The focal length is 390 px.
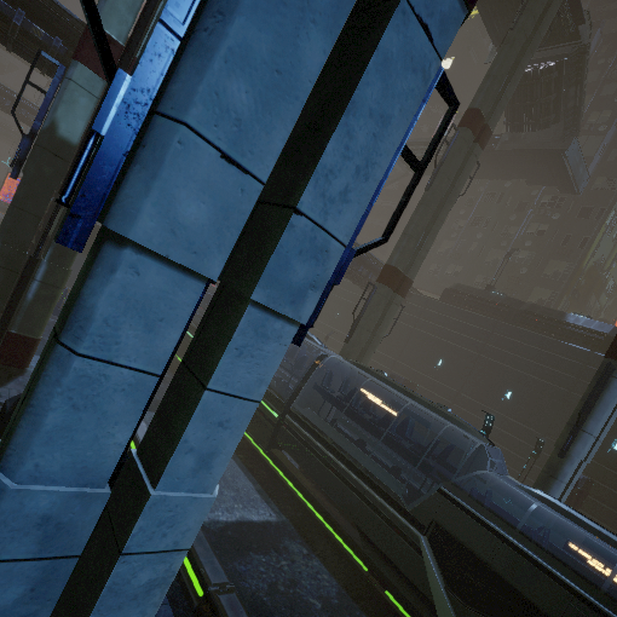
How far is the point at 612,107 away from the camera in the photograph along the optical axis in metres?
40.3

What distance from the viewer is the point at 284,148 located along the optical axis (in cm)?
399

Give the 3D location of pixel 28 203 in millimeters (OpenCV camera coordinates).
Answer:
(-8060, -2974, 10755)

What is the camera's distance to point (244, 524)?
12.0 meters

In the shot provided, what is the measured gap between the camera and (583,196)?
40.4 meters

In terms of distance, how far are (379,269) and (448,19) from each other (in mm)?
27786

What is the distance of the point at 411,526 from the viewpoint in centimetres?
1090

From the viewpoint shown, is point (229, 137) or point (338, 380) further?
point (338, 380)

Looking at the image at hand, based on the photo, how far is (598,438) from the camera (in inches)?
548

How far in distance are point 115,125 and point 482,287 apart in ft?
150

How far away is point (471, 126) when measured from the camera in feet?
69.4

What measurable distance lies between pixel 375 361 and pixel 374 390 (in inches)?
105

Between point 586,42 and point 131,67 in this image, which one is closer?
point 131,67

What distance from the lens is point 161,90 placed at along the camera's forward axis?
289 centimetres

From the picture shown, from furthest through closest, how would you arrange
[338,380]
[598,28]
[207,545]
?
[598,28] → [338,380] → [207,545]

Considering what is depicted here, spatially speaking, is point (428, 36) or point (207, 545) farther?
point (207, 545)

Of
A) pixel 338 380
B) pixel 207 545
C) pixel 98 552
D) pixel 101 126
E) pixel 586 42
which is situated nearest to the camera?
pixel 101 126

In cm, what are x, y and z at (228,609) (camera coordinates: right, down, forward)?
(-168, 626, 757)

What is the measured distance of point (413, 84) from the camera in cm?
390

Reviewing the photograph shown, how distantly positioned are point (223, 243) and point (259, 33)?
1.50 meters

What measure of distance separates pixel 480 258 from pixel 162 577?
4633 cm

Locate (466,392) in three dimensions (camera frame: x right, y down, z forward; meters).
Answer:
(11.58, 6.35, 29.28)

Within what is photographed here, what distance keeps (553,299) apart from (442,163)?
24.7 m
